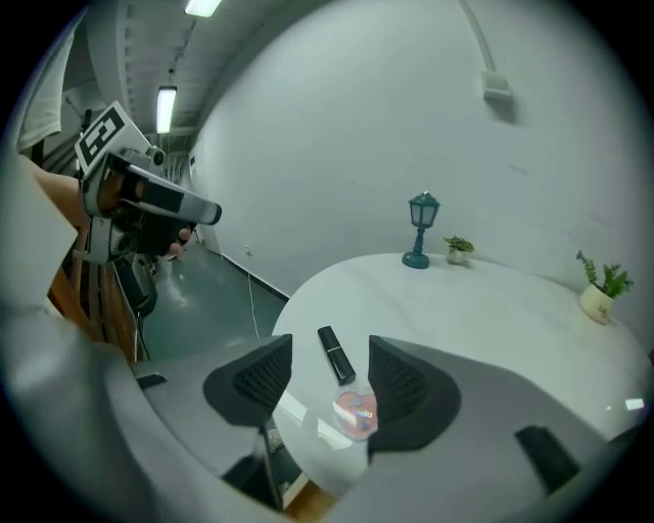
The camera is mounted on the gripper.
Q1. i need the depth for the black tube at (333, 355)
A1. 16.9 cm, roughly.

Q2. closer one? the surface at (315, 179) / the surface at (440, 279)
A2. The surface at (440, 279) is in front.

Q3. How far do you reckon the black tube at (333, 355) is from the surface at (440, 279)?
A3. My estimate is 32.4 cm.

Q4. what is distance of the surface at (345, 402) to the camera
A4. I'd estimate 13.0 cm.

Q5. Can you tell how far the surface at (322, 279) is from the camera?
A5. 36.0 cm, roughly.

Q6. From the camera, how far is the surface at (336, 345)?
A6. About 18.1 cm from the camera.

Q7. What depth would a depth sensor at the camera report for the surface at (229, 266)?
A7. 209.1 cm.

